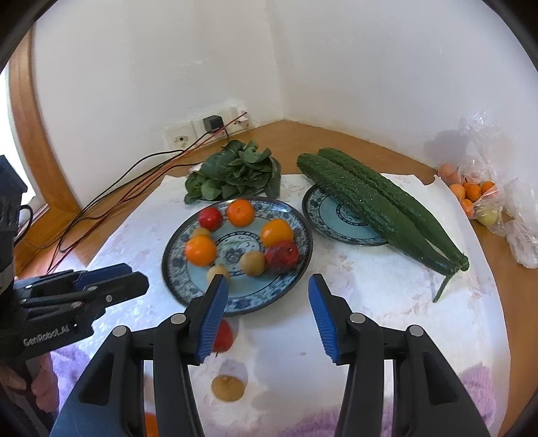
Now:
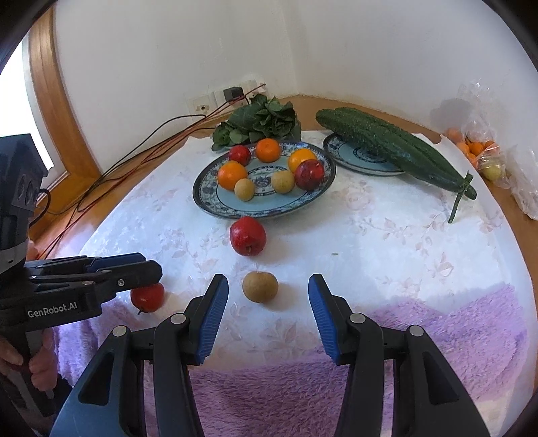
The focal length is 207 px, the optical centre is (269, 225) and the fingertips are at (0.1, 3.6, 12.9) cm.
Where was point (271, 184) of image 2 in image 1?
[241, 264]
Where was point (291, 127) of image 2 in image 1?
[268, 178]
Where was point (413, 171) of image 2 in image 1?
[400, 247]
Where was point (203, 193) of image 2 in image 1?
[172, 266]
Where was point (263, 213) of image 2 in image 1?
[232, 303]
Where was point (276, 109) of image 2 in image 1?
[251, 160]
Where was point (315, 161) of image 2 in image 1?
[289, 242]
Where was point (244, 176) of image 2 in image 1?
[213, 253]
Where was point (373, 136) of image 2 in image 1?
[359, 201]
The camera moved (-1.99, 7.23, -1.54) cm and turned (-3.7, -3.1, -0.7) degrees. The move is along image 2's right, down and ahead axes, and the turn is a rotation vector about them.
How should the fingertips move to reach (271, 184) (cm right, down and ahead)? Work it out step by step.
Same point in image 1: (241, 264)
Lens distortion: small
Corrected for the turn = (241, 264) rotated by (3.7, 3.1, 0.7) degrees = (252, 250)
Parallax in y = 250 - 184 = 66 px
Pixels from centre = 250 - 225 = 25 px
Depth = (focal length * move down - pixels from centre * move ahead) / parallax = (207 * 7.23 - 25 * (-1.54)) / 66 = (1496.61 - (-38.5)) / 66 = 1535.11 / 66 = 23.3 cm
Right of the camera: about 0.2 cm
Down from the camera: about -4.8 cm
From the fingertips = (right, down, depth) - fingertips = (0.2, -4.8, 23.3) - (0.1, 3.6, 12.9) = (0.1, -8.4, 10.4) cm
Would the fingertips close on that exact spot? no
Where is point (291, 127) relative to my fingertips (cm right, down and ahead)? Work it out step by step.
Same point in image 1: (268, 178)
Lens distortion: too large to triangulate
Estimated depth: about 30.9 cm
Right of the camera: about 3.5 cm
Down from the camera: about -16.1 cm
From the fingertips = (right, down, depth) - fingertips = (3.5, -16.1, 30.9) - (0.1, 3.6, 12.9) = (3.4, -19.7, 18.0) cm
Would the fingertips close on that exact spot? no
